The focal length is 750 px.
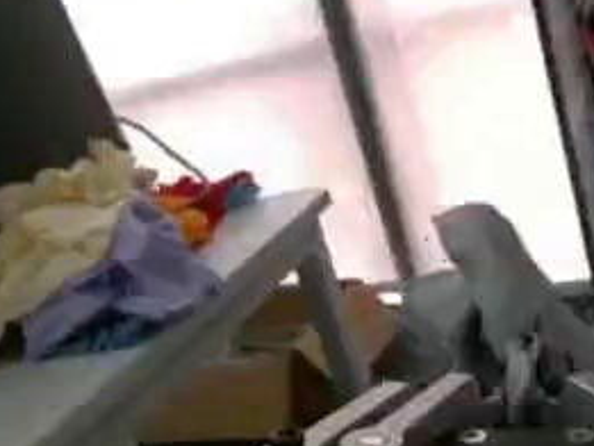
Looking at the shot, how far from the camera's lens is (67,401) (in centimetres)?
66.4

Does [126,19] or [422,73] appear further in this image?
[126,19]

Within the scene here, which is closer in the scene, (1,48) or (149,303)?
(149,303)

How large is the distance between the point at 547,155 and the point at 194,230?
1232mm

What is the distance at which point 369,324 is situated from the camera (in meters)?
2.018

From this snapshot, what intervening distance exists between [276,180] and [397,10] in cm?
66.1

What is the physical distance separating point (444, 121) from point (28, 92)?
129.0 cm

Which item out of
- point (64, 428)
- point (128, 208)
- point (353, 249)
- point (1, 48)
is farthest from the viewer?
point (353, 249)

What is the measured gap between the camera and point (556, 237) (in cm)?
201.1

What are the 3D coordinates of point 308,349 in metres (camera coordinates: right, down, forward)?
(0.037, 0.313, 1.934)

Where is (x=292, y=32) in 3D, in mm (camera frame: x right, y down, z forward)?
(-7, -534, 2136)

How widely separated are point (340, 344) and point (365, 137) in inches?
43.01

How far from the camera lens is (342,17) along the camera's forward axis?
201.7cm

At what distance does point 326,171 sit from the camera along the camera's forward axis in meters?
2.262

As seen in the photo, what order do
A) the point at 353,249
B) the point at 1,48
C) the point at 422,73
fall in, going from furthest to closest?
the point at 353,249 → the point at 422,73 → the point at 1,48

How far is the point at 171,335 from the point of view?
0.747 metres

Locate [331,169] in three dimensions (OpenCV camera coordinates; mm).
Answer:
(107, -159, 2251)

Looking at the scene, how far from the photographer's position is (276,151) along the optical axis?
7.579 feet

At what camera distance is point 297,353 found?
1.917m

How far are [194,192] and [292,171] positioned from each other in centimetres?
118.8

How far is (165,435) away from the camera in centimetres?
207.5

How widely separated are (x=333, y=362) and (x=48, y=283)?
1.549 feet

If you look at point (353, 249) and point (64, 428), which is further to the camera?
point (353, 249)
